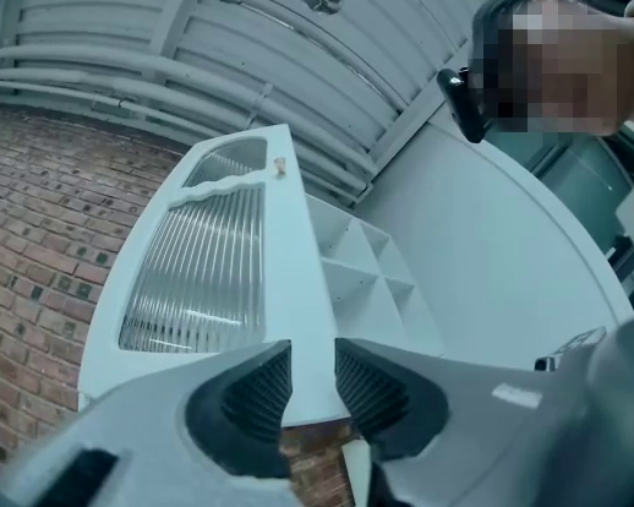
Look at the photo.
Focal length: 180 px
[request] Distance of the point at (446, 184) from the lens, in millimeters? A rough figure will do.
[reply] Looks like 1081 millimetres.
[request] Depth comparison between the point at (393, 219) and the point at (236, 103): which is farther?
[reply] Looks like the point at (393, 219).
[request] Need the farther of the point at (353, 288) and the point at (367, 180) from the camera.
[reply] Probably the point at (367, 180).
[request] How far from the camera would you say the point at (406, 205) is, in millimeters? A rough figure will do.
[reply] I'd estimate 1320 millimetres.
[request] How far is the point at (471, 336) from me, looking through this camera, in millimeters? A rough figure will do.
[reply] The point at (471, 336) sits about 770 millimetres away.
